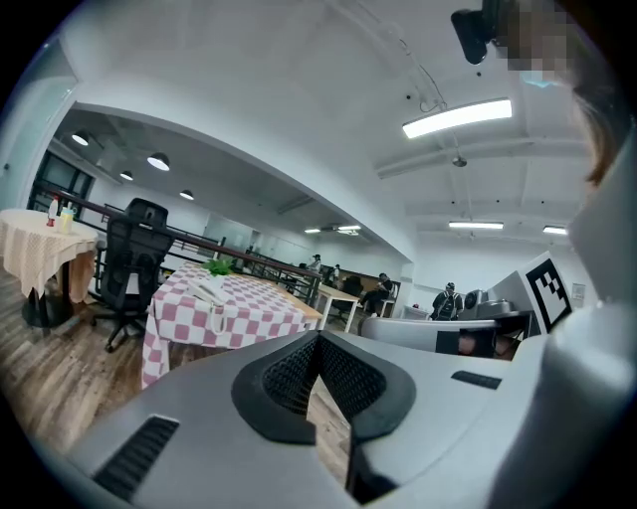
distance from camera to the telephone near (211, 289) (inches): 24.9
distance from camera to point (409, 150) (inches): 85.1
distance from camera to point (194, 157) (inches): 122.6
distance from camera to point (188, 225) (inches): 179.8
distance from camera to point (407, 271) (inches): 171.8
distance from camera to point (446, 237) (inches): 148.1
